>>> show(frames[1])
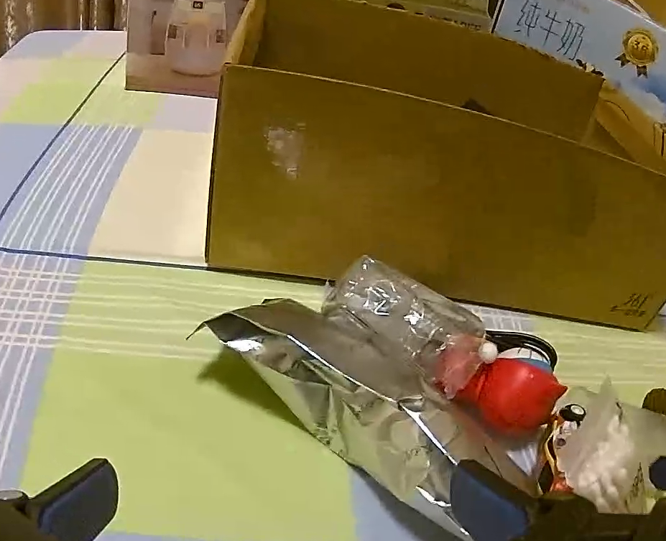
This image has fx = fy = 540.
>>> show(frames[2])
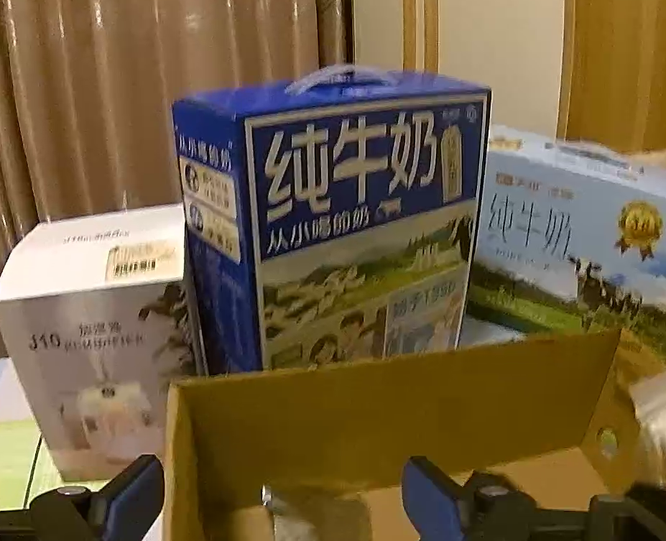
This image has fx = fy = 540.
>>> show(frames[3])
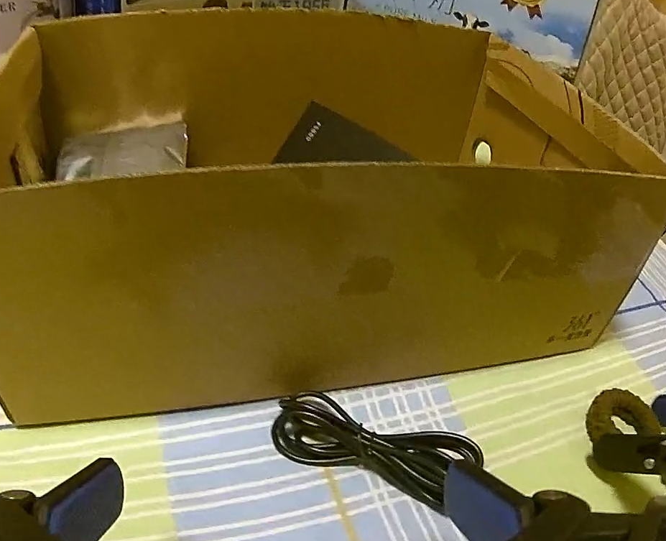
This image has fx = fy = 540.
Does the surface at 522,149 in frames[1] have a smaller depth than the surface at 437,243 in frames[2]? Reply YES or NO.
YES
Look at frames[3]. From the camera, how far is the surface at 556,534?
78 mm
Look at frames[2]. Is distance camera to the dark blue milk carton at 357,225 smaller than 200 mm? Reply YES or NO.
NO
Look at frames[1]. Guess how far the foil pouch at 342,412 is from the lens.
215 mm
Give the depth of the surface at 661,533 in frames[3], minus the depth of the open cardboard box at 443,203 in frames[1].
-216 mm
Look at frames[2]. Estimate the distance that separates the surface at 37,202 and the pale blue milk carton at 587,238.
1204 mm
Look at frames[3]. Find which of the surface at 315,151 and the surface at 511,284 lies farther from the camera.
The surface at 315,151
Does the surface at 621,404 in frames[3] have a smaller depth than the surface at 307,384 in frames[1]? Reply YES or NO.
NO
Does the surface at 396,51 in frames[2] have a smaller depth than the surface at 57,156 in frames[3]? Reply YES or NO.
NO
